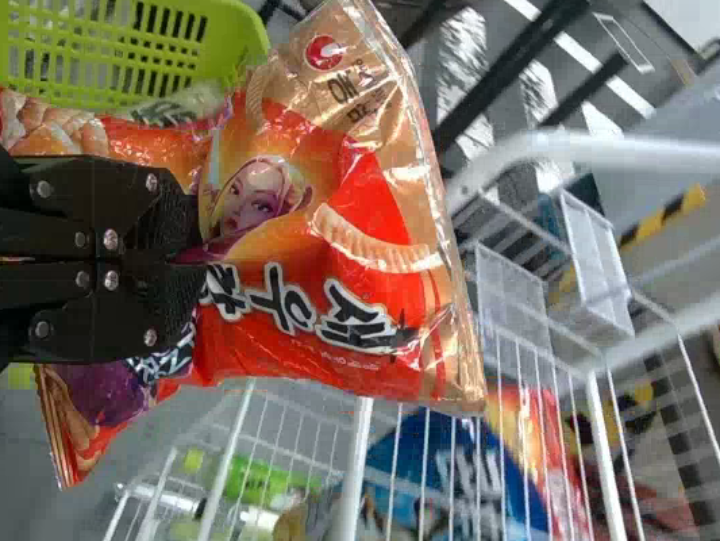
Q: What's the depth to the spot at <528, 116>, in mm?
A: Roughly 3373 millimetres from the viewpoint.
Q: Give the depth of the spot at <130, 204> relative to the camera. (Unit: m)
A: 0.141 metres, roughly.
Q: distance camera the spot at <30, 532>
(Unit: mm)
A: I'd estimate 955 millimetres.
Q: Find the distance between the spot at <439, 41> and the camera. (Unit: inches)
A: 127.2 inches or so.
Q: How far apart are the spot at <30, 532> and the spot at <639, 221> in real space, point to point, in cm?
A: Best guess: 199.8 centimetres.
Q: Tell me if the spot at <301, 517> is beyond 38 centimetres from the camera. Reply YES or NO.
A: YES
